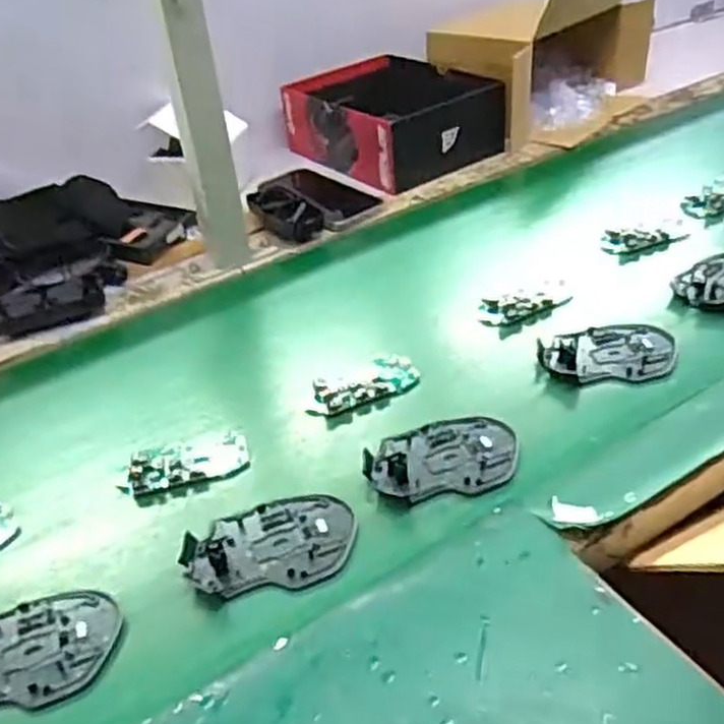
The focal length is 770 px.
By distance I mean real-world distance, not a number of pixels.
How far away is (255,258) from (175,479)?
311 millimetres

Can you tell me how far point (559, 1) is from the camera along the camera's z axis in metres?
0.939

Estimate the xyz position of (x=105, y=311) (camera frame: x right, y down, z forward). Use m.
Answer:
(-0.253, -0.050, 0.751)

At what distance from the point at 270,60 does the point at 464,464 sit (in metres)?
0.798

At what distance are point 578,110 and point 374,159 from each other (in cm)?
33.6

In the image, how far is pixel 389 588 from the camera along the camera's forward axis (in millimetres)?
481

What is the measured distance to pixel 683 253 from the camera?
0.789 meters

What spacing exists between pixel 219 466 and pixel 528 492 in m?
0.230

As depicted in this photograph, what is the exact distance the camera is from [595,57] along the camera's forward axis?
1.123m

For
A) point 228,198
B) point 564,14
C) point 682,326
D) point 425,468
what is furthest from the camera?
point 564,14

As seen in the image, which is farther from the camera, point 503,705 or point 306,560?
point 306,560

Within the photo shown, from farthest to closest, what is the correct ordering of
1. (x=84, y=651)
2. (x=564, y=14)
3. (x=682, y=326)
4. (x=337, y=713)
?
1. (x=564, y=14)
2. (x=682, y=326)
3. (x=84, y=651)
4. (x=337, y=713)

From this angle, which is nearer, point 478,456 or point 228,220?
point 478,456

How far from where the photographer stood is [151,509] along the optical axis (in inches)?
21.95

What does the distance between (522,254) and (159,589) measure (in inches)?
19.56

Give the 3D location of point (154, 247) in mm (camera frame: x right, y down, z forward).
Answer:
(-228, -126, 837)

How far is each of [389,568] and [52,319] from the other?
0.441 m

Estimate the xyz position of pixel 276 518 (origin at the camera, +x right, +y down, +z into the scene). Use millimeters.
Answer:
(-60, 109, 533)

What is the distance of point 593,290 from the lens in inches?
29.21

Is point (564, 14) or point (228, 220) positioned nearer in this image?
point (228, 220)

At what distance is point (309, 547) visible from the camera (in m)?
0.512

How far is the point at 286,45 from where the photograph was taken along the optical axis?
1.138 metres

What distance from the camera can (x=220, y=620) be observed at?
1.569 feet
